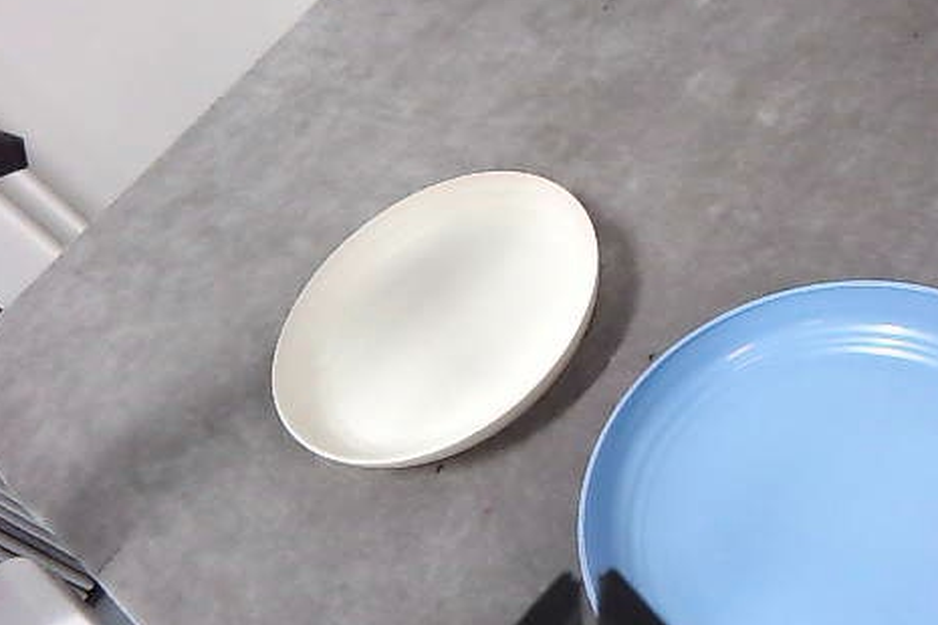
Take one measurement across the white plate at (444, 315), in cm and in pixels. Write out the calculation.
Real span ≈ 19.6 cm
Edge pixels: (311, 449), (567, 192)
Apparent span = √((567 − 311)² + (449 − 192)²) = 363 px
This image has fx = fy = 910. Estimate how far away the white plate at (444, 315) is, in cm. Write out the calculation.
Depth = focal length × real span ÷ apparent span = 910 × 19.6 ÷ 363 = 49.1 cm
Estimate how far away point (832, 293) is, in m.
0.396
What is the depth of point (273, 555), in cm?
47.4
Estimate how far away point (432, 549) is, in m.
0.435
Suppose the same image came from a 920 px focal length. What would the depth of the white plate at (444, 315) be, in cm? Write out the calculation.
Depth = focal length × real span ÷ apparent span = 920 × 19.6 ÷ 363 = 49.7 cm
